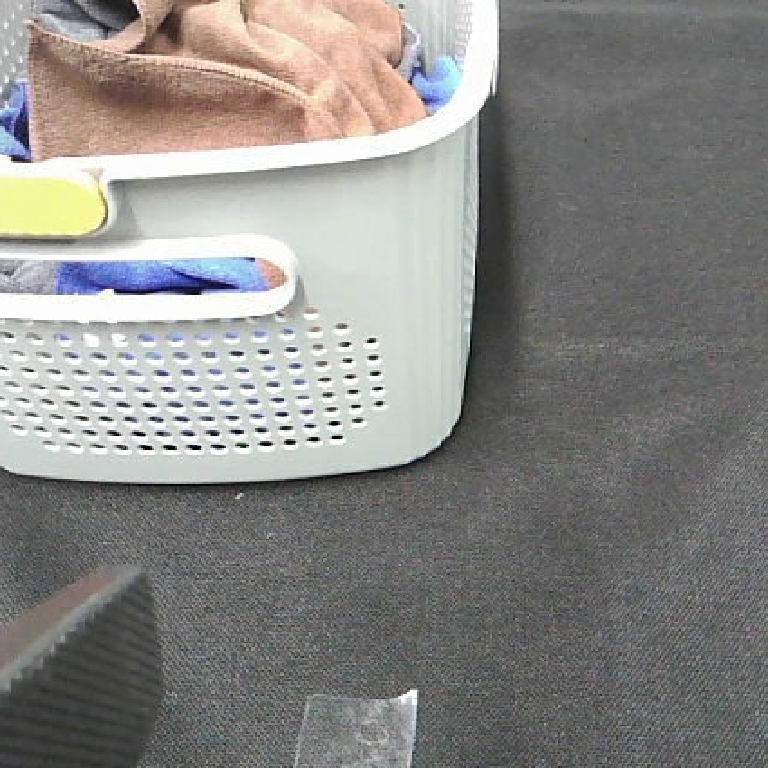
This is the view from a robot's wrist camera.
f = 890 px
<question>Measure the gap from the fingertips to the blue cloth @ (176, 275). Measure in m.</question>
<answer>My estimate: 0.319 metres.</answer>
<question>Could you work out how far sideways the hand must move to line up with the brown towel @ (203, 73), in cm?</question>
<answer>13.9 centimetres left, more or less.</answer>
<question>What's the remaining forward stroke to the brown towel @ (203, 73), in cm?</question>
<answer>Around 34.7 centimetres to go.</answer>
